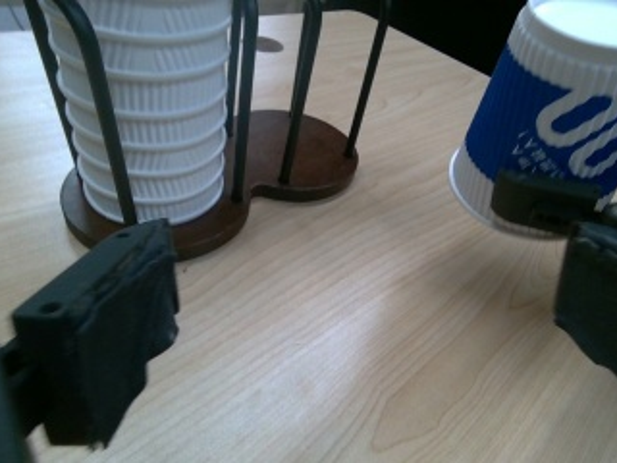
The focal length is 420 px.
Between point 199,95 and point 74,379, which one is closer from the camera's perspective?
point 74,379

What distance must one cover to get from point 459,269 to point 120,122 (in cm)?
20.7

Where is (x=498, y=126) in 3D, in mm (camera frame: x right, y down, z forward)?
(80, -44, 173)

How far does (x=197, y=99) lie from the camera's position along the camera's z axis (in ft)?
0.638

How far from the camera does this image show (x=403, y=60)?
53.9cm

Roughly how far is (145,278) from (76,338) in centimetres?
1.8

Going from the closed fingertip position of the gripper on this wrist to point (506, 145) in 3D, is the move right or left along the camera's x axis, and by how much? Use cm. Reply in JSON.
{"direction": "right", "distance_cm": 6.9}

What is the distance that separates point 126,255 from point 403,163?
298 mm

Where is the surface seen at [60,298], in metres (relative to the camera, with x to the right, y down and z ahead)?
(-0.038, 0.010, 0.065)

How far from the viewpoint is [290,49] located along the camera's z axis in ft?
1.616

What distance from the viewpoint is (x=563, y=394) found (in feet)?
0.678

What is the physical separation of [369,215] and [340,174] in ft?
0.120

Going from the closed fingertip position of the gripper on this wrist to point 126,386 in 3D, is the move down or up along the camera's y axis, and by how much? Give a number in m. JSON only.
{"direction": "down", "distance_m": 0.025}

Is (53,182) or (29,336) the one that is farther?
(53,182)

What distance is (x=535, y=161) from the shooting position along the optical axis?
6.60 inches

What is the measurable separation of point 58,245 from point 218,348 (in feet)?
0.346

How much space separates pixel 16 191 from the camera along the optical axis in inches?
9.80

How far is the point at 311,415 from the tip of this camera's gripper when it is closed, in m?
0.104

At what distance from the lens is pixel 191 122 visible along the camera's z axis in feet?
0.655

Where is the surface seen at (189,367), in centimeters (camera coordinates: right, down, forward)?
(-5.2, 6.0, 18.8)

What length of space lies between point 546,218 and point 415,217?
0.128m

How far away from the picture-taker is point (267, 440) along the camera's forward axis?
0.557 feet

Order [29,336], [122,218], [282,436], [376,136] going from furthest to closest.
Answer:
[376,136]
[122,218]
[282,436]
[29,336]

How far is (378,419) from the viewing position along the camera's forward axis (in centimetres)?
18.3

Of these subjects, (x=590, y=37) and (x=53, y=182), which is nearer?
(x=590, y=37)

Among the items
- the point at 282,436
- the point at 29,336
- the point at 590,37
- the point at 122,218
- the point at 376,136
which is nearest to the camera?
the point at 29,336

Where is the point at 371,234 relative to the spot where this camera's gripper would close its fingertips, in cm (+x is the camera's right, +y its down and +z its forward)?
(2.7, 0.0, 16.3)
